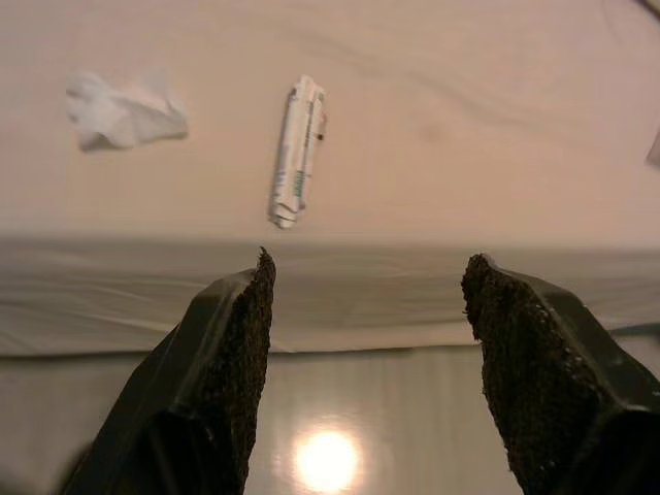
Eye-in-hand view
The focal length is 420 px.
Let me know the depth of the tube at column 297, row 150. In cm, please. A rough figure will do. Somewhere near 36 cm.
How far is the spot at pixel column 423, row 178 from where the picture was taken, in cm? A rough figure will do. Depth: 38 cm.
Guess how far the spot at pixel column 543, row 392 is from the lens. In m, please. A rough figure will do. I'd estimate 0.07 m.
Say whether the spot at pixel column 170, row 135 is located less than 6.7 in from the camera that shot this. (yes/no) No.
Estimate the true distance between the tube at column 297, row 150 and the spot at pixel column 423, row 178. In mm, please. That's roughly 114 mm.
